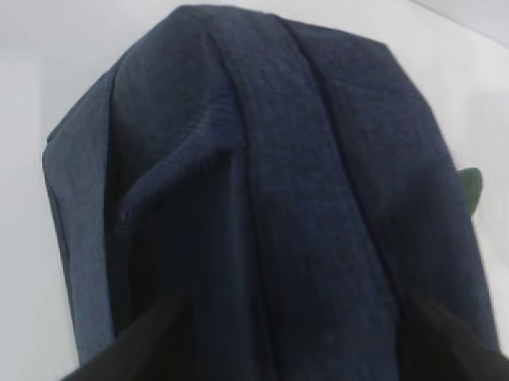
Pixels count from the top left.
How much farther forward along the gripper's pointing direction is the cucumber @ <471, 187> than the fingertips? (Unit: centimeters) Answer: Something like 33 cm.
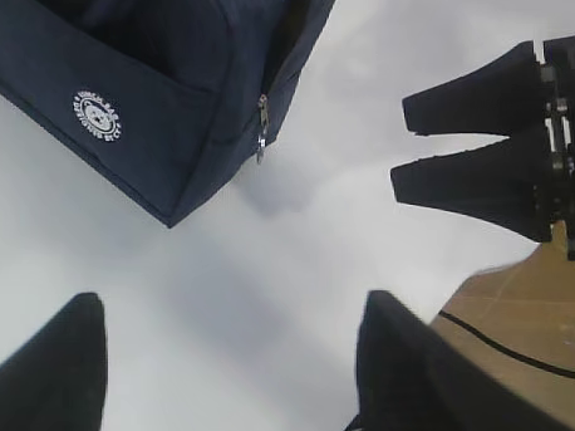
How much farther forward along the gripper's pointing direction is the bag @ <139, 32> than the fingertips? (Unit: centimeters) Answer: Something like 21 cm.
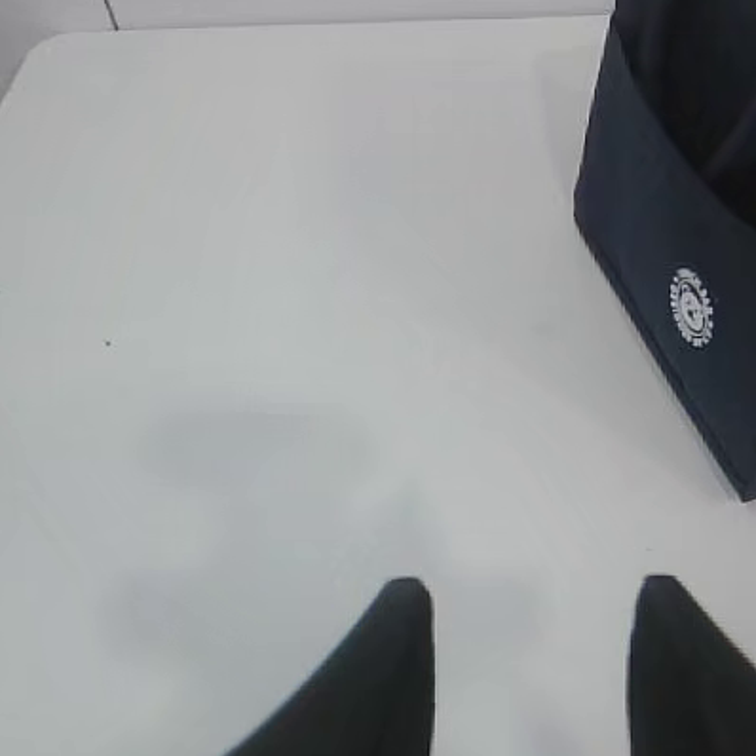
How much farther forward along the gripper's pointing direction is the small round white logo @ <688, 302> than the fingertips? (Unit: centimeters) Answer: Something like 29 cm.
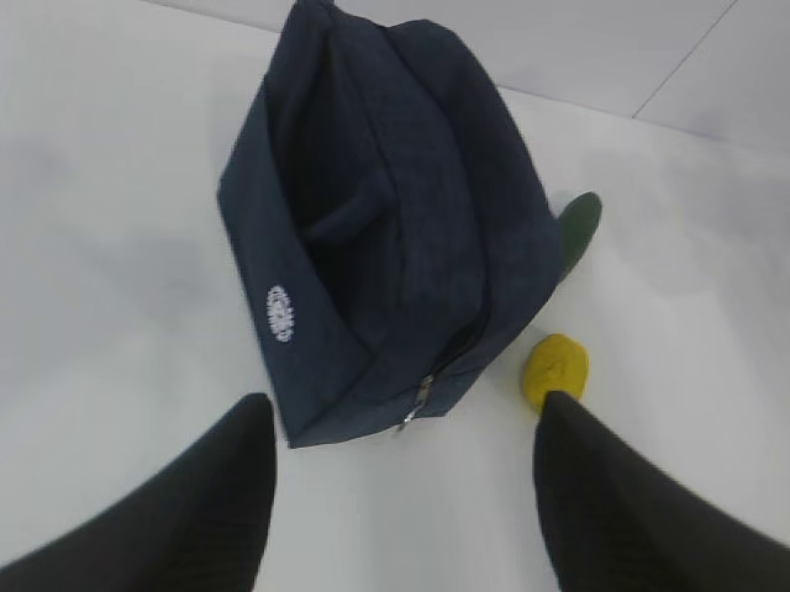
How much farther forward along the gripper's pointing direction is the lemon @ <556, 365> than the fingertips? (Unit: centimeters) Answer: Something like 31 cm.
